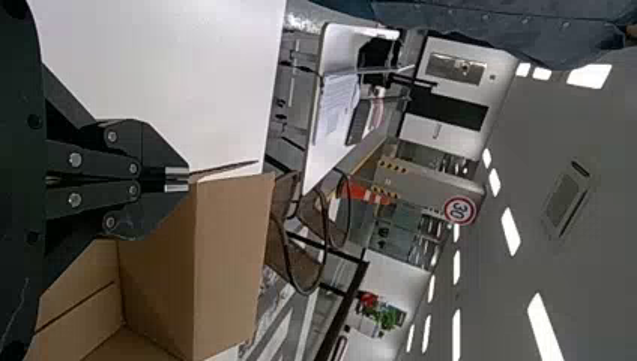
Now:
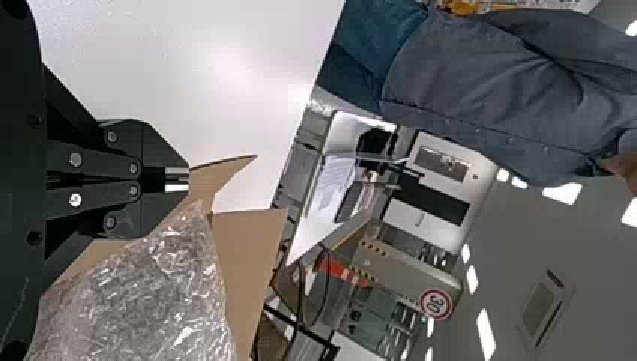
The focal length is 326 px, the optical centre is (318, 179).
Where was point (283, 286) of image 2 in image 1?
[307, 214]
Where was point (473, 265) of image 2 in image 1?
[495, 168]
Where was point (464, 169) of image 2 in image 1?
[480, 70]
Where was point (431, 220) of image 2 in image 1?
[449, 130]
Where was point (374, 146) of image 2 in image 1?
[377, 58]
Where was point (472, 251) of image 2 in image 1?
[493, 155]
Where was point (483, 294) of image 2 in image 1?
[506, 194]
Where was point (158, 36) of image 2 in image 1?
out of view
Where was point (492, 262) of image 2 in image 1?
[514, 162]
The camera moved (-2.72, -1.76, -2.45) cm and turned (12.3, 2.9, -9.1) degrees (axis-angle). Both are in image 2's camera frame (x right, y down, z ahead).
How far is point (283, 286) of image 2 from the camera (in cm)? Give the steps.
Same point in image 1: (307, 214)
Lens distortion: small
Without the rotation = (307, 214) rotated by (-12.3, -2.9, 9.1) degrees = (278, 284)
Parallax in x = 278 − 283 = -5 px, too small to triangulate
Depth by eye ≈ 216.4 cm
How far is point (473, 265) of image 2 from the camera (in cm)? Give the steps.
Same point in image 1: (495, 168)
Lens distortion: small
Without the rotation = (495, 168) rotated by (-12.3, -2.9, 9.1) degrees = (472, 265)
Parallax in x = 472 − 473 = -1 px, too small to triangulate
Depth by eye ≈ 716.0 cm
